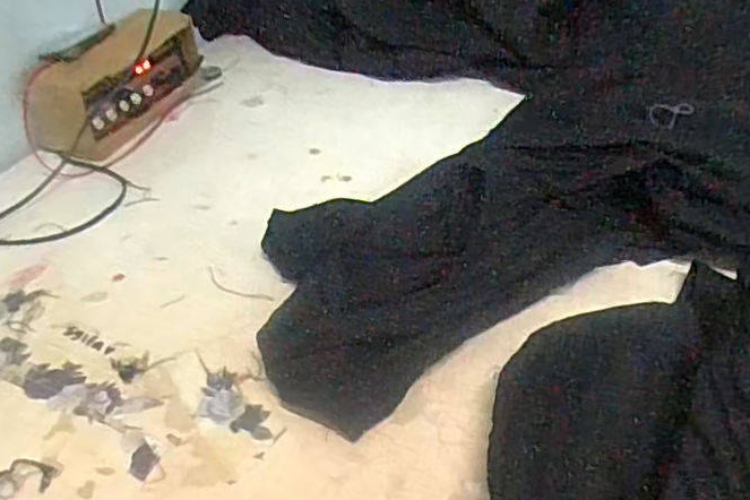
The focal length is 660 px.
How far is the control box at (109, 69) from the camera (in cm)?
66.1
